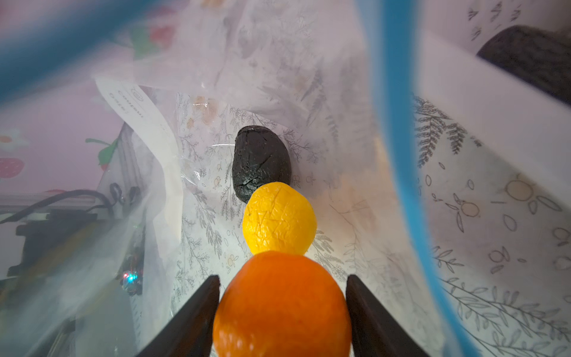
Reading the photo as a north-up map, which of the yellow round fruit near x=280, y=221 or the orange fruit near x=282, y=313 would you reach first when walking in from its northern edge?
the yellow round fruit

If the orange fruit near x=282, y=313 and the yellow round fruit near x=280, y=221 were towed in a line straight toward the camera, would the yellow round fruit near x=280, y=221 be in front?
no

